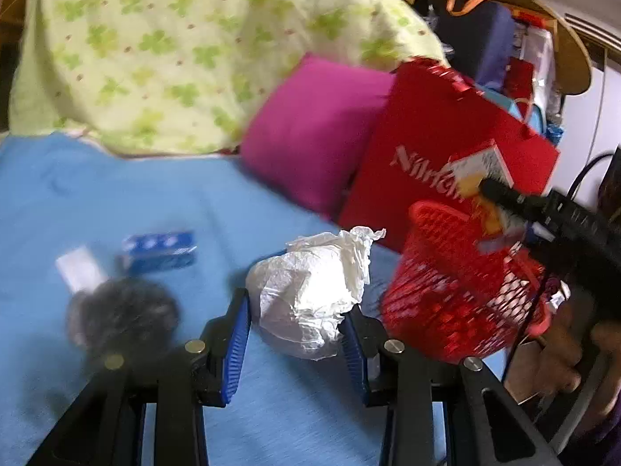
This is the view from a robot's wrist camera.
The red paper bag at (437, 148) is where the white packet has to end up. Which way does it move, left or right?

right

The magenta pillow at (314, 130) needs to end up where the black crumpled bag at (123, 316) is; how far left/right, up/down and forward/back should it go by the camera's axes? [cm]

18.6 cm to the left, then 26.1 cm down, then 31.6 cm back

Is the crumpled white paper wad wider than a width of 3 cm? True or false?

true

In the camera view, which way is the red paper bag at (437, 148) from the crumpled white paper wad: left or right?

right

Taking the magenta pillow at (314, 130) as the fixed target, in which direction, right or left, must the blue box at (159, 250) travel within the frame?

right

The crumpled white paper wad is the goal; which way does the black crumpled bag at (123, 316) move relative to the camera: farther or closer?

closer

